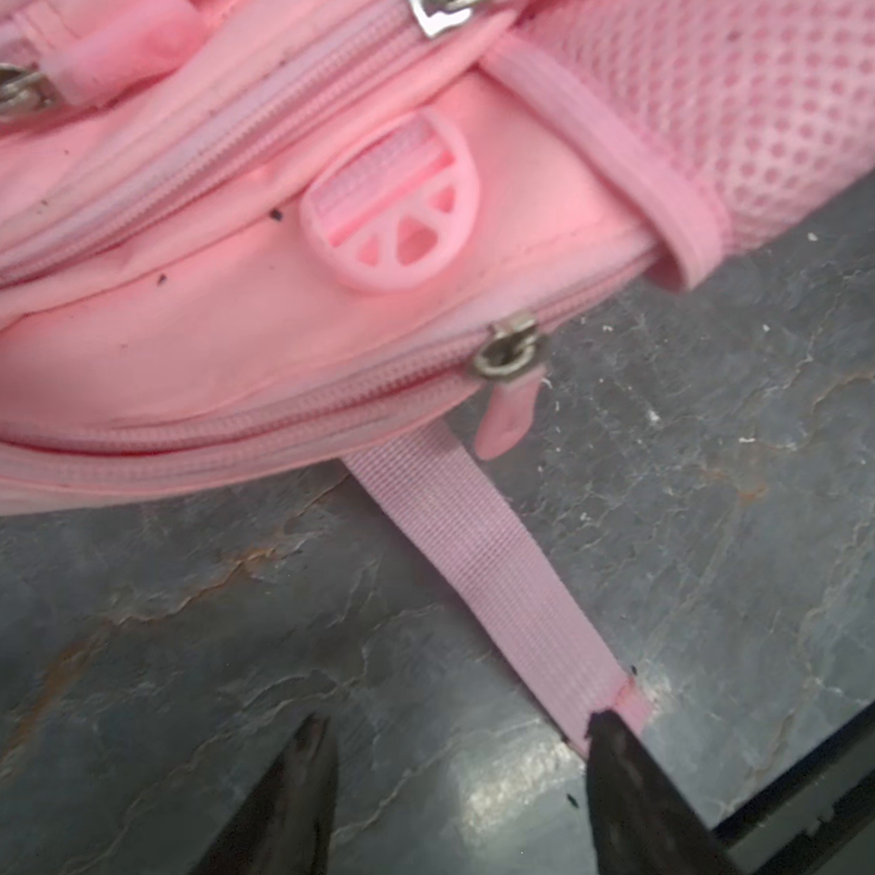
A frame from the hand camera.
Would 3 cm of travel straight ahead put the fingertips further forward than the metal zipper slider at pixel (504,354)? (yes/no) yes
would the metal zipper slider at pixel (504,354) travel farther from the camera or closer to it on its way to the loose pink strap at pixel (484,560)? farther
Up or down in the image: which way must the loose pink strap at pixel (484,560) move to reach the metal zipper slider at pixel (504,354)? up
